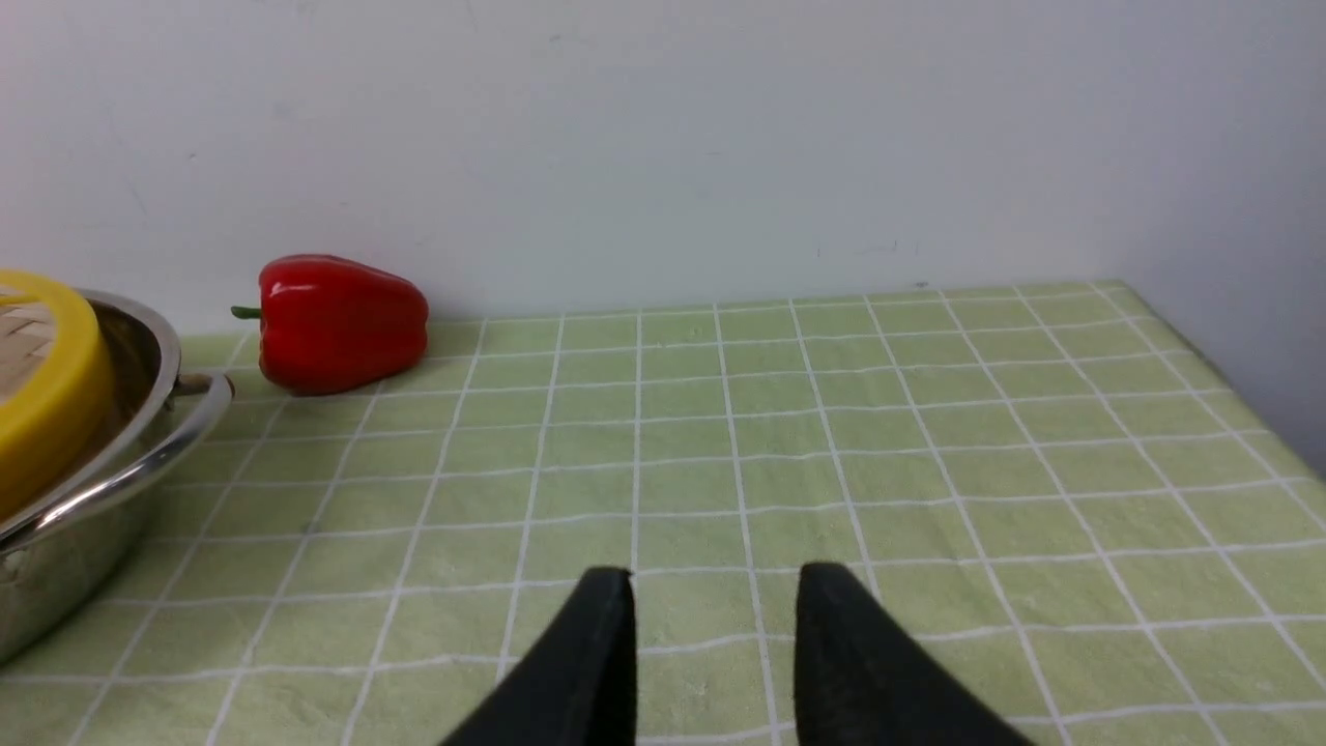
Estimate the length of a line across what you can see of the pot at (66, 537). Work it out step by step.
Actual size ≈ 14.0 cm
Edges: (63, 618), (164, 320)
Size in the image = √((164 - 63)² + (618 - 320)²) = 315 px
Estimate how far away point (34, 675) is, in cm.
35.3
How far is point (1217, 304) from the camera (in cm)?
62.5
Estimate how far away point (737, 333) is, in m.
0.570
